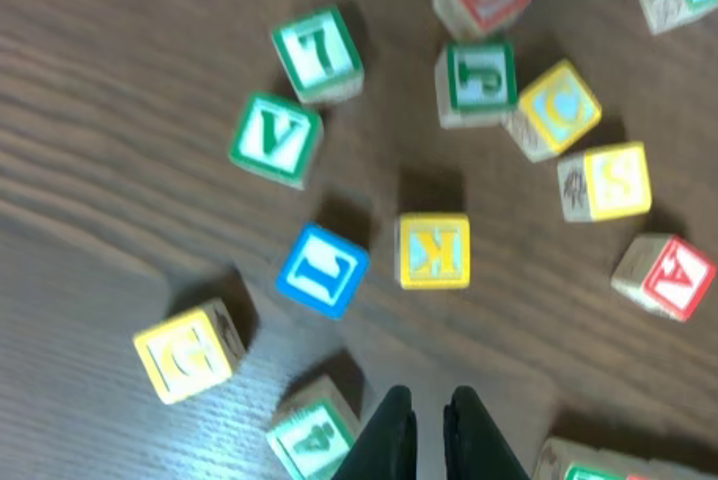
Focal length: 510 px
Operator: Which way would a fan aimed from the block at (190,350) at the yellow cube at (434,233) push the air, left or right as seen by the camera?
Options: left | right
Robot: right
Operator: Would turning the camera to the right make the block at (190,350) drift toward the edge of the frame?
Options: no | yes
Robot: yes
